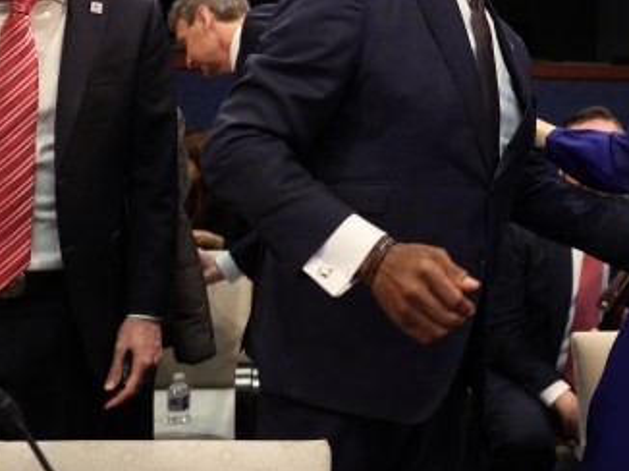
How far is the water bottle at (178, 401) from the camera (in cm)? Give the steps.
Endpoints: (179, 372), (178, 424)
Actual size ≈ 14.1 cm
Size in the image = √((179 - 178)² + (424 - 372)²) = 52 px
Focal length ≈ 1130 px
Depth = focal length × actual size / size in the image = 1130 × 14.1 / 52 = 306.4 cm
